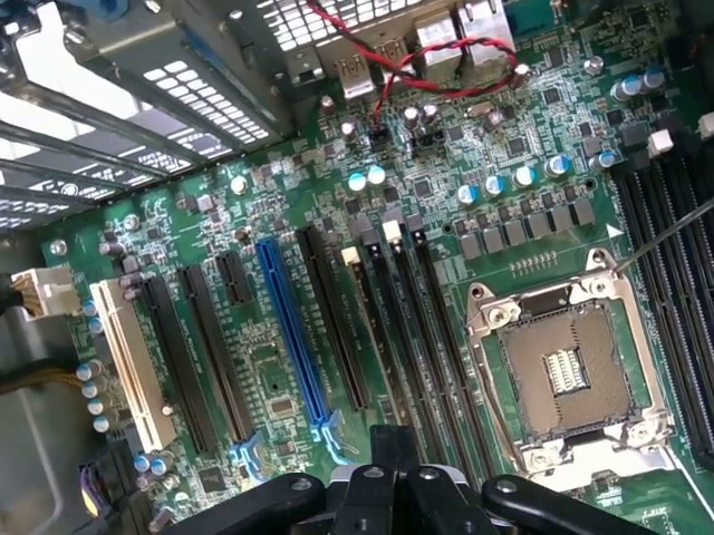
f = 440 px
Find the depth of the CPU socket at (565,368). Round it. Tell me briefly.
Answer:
The distance from the camera to the CPU socket at (565,368) is 0.20 meters.
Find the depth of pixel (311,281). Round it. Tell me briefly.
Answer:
The distance from the camera to pixel (311,281) is 0.20 meters.
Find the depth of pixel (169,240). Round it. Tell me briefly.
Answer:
The distance from the camera to pixel (169,240) is 0.22 meters.
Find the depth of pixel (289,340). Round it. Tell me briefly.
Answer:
The distance from the camera to pixel (289,340) is 0.20 meters.
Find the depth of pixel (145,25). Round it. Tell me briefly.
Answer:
The distance from the camera to pixel (145,25) is 0.10 meters.
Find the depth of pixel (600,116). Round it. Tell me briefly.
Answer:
The distance from the camera to pixel (600,116) is 0.20 meters.
